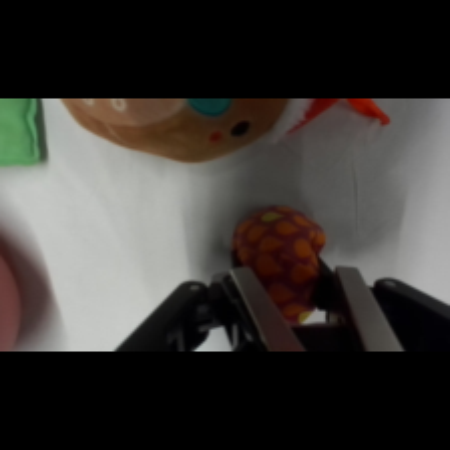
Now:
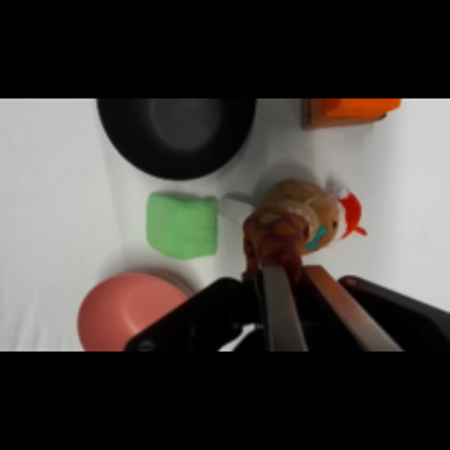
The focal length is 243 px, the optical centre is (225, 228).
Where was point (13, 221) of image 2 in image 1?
out of view
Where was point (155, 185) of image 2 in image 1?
out of view
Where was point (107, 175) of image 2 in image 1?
out of view
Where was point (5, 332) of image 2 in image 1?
out of view
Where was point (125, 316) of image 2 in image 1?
out of view
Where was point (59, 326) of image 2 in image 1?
out of view
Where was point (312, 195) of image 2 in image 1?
out of view
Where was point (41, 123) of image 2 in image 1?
out of view
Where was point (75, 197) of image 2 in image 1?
out of view
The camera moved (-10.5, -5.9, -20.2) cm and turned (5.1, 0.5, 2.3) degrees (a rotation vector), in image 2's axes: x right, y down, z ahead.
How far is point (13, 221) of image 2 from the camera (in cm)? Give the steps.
Match in image 1: out of view, so can't triangulate
Depth ≈ 36.6 cm
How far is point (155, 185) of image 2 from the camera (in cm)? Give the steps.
Match in image 1: out of view, so can't triangulate
Depth ≈ 34.5 cm
